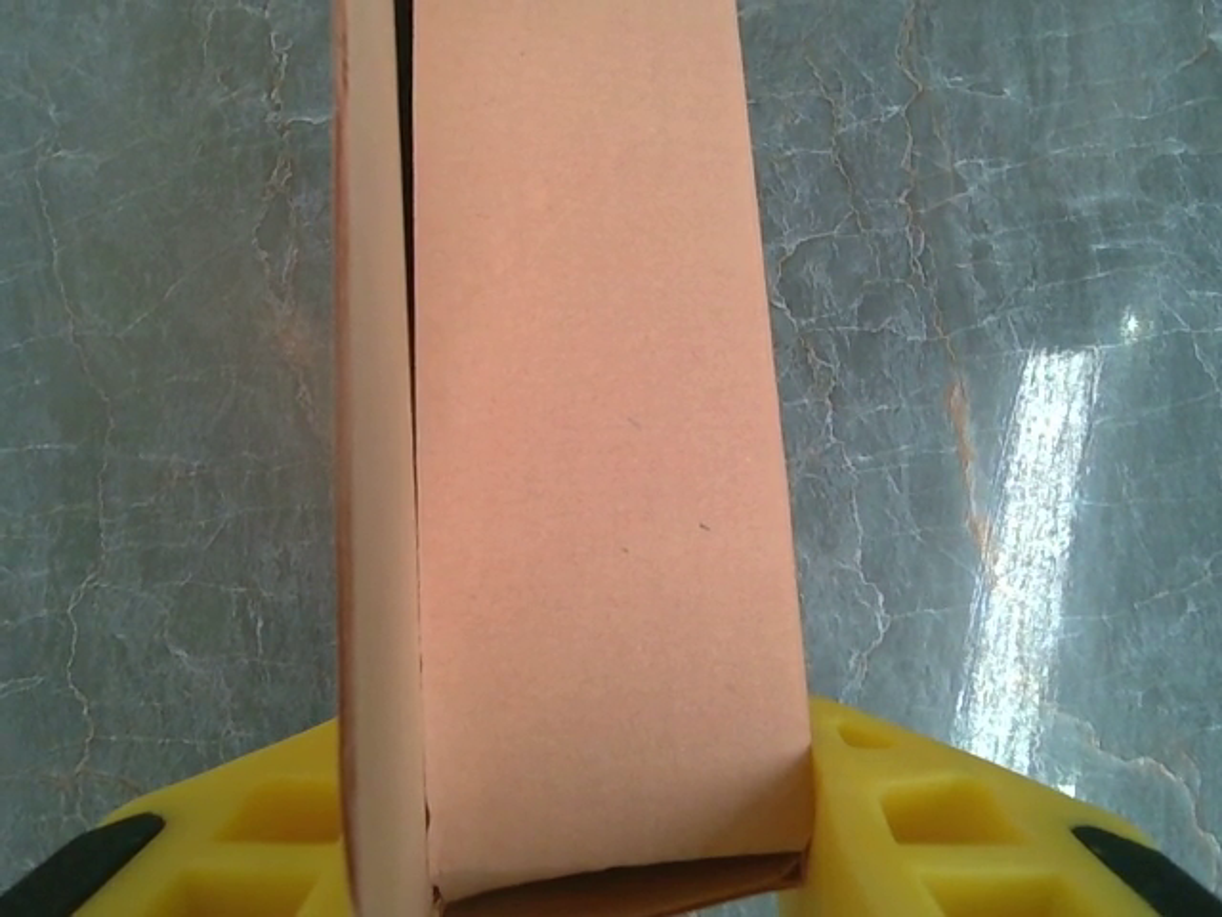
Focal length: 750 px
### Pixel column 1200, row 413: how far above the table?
0in.

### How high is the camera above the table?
7in.

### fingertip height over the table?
3in.

